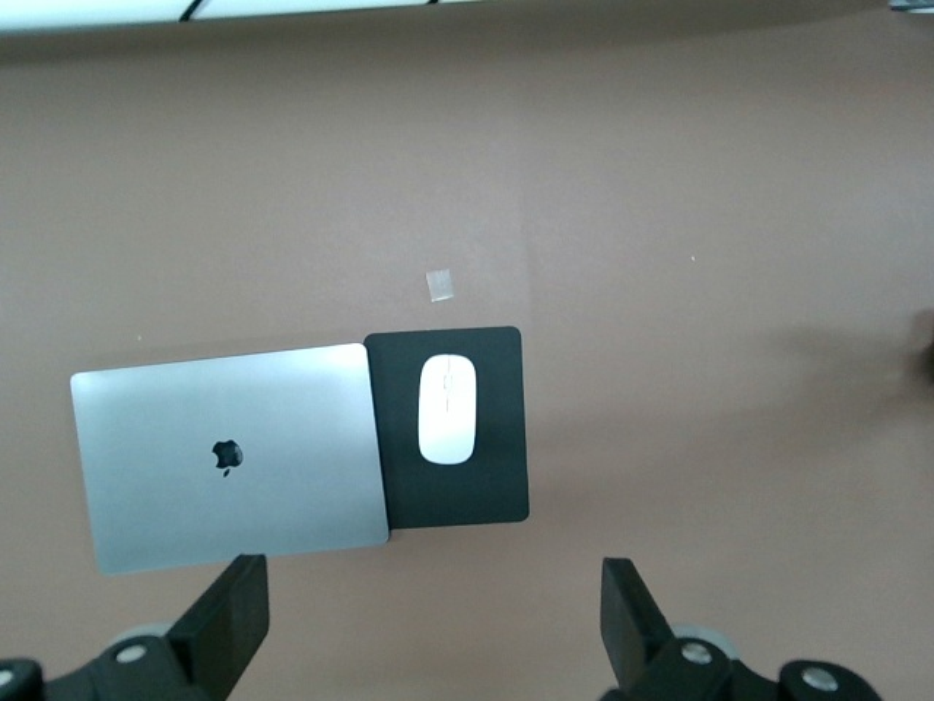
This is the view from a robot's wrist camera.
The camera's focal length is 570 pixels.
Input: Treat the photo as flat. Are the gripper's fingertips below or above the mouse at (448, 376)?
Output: below
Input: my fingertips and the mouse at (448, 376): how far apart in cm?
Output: 42.3cm
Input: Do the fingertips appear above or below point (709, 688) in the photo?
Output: above
